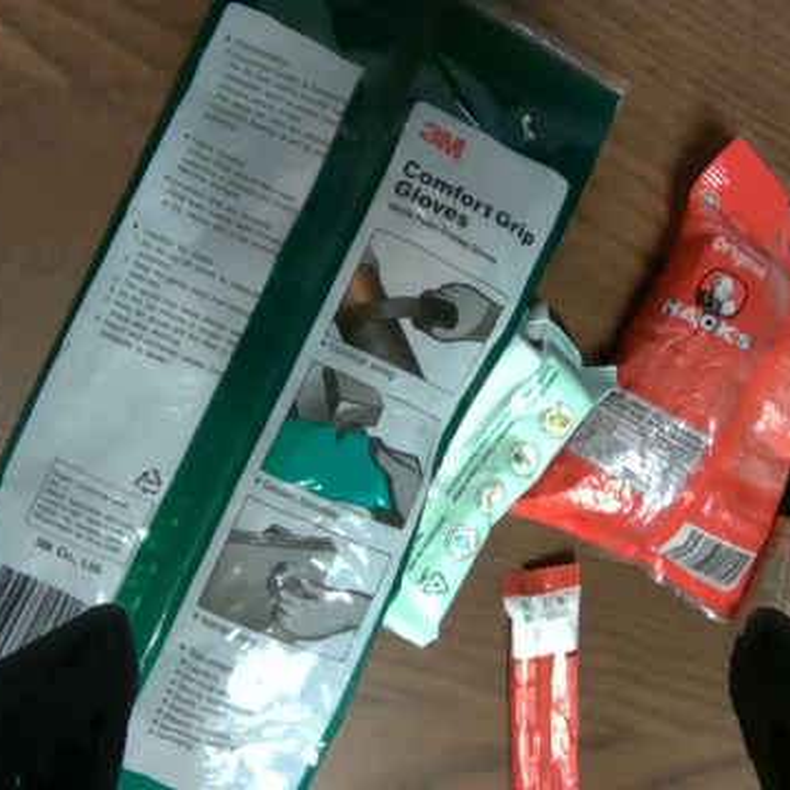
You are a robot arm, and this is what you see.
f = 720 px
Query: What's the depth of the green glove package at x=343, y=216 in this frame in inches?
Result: 9.1 inches.
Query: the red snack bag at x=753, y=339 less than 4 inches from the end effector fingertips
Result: No.
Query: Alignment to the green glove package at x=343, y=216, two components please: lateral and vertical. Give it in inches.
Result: 1.1 inches to the left, 0.9 inches up.
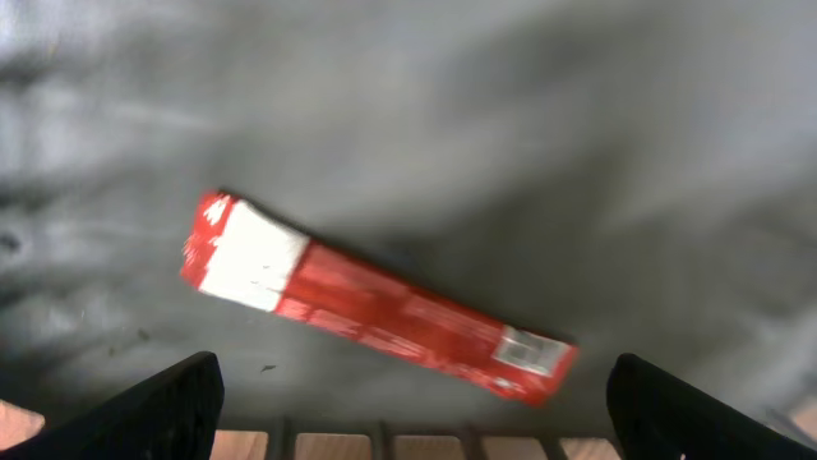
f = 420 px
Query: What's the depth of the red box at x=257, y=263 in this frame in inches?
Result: 5.6 inches.
